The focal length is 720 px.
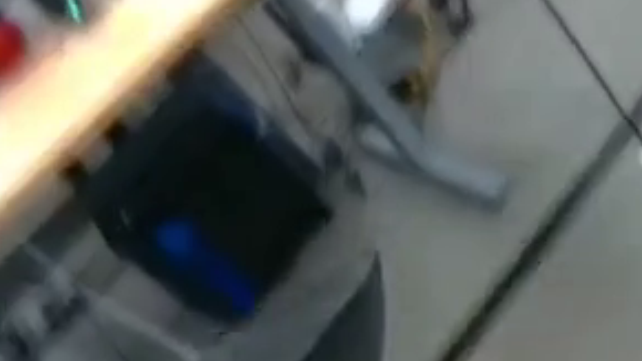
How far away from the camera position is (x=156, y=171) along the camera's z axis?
2.114 m

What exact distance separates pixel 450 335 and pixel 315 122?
1.105 metres

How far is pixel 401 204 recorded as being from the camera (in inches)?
87.13

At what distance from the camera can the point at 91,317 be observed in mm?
2632

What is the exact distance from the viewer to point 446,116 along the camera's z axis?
2.376 metres

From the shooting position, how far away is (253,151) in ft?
7.261

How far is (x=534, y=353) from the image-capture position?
1.586 meters

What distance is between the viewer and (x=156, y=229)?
6.961ft

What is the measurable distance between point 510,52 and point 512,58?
0.048m

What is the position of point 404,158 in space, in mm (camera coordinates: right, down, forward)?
(250, -66, 2124)

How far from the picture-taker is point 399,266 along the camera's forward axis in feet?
6.699

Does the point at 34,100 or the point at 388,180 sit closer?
the point at 34,100

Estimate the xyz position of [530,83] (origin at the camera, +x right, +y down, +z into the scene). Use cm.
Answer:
(66.1, -31.0, 219.7)

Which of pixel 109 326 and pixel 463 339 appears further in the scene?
pixel 109 326

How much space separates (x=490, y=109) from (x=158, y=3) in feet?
3.494

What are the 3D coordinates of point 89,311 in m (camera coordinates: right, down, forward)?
(-0.753, 0.438, 2.620)

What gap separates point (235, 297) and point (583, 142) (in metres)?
1.127

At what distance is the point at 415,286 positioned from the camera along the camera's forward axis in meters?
1.955

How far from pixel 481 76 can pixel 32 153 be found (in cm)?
143.8

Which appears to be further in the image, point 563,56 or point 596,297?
point 563,56

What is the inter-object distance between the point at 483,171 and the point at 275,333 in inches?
77.32
